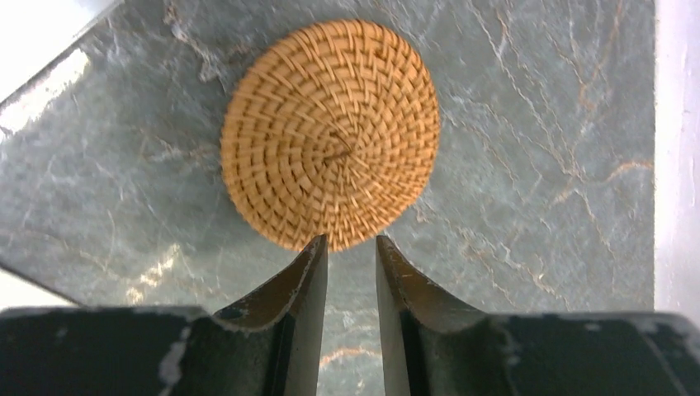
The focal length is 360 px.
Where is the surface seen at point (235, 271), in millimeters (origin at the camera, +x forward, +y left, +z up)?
(152, 51, -31)

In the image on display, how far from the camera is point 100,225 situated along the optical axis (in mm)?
119

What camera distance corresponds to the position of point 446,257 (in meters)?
0.220

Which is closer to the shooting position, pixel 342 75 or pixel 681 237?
pixel 342 75

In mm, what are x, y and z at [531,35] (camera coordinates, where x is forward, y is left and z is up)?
(183, -90, 85)

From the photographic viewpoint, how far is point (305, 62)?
0.417ft

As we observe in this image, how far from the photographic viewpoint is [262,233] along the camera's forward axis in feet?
0.473

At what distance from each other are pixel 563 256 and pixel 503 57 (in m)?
0.198

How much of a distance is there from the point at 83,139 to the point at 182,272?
0.059 m

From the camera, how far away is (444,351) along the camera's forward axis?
4.6 centimetres

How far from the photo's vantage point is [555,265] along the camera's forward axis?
299 millimetres

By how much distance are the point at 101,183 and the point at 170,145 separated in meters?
0.024

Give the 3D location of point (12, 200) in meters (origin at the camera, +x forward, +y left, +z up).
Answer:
(0.106, 0.102, 0.000)

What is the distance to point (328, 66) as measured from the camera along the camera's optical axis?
13.1 centimetres

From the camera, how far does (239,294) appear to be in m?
0.158

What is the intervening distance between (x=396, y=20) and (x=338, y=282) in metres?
0.125

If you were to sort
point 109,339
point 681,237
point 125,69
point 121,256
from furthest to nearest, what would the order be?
point 681,237 → point 121,256 → point 125,69 → point 109,339

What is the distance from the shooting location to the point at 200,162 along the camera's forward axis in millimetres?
127

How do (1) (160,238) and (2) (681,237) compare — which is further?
(2) (681,237)

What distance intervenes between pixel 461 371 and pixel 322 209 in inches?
4.54

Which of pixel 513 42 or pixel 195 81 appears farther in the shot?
pixel 513 42

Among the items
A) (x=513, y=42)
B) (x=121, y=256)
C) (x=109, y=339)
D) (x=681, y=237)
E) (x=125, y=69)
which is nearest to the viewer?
(x=109, y=339)

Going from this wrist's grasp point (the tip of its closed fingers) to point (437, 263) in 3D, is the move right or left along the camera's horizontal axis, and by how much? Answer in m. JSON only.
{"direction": "right", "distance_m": 0.052}

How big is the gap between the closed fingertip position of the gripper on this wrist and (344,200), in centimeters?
2.0

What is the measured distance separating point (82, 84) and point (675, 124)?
407 mm

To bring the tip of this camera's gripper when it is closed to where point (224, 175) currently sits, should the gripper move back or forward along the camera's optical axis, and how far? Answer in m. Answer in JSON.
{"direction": "back", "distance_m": 0.019}

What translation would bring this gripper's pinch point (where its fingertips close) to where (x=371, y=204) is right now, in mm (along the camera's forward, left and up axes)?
(15, -9, 16)
